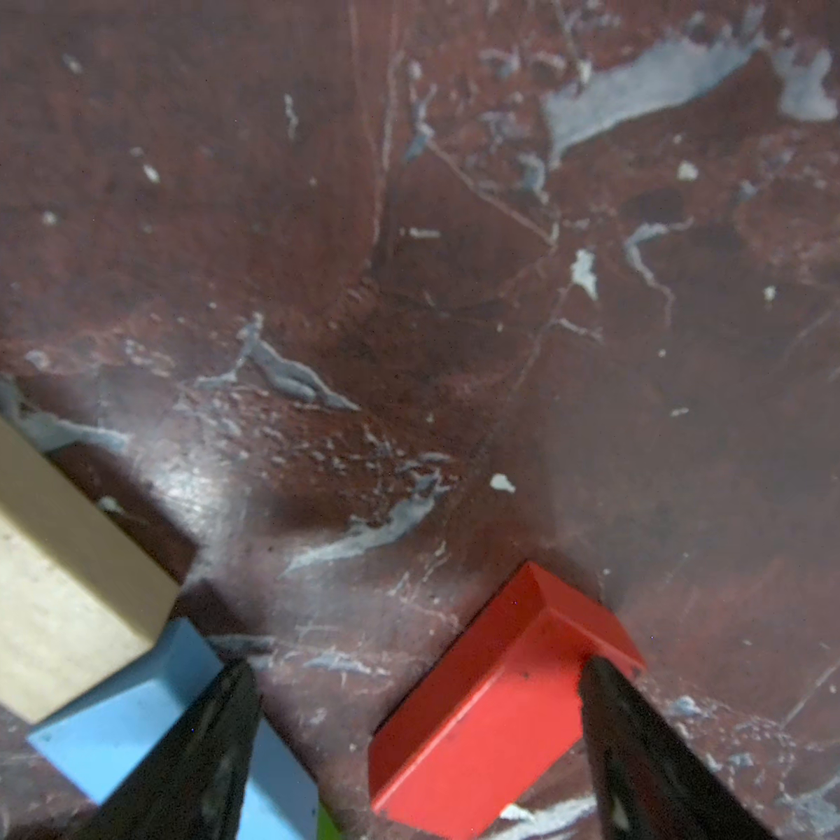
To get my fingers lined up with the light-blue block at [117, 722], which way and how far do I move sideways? Left: 56 millimeters.
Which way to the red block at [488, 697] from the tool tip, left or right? Right.
